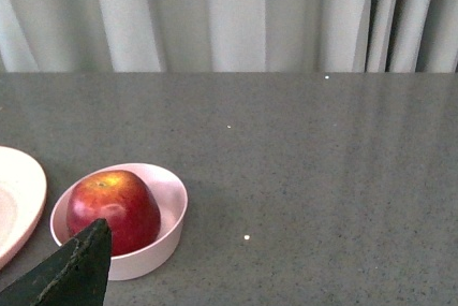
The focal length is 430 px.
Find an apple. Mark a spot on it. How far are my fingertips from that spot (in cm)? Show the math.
Where the fingertips would meet: at (286, 231), depth ≈ 10.0 cm
Apple: at (115, 194), depth ≈ 35.2 cm
Forward = object depth - fingertip depth = 35.2 - 10.0 = 25.2 cm
Right of the fingertips ≈ -12.1 cm
Down from the fingertips ≈ 2.7 cm
Distance = √(forward² + right² + down²) = √(25.2² + (-12.1)² + 2.7²) = 28.1 cm
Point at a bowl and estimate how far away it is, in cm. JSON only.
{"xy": [170, 193], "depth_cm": 42.0}
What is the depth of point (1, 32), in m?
0.697
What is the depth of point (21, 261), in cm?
38.7
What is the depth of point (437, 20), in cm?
66.8
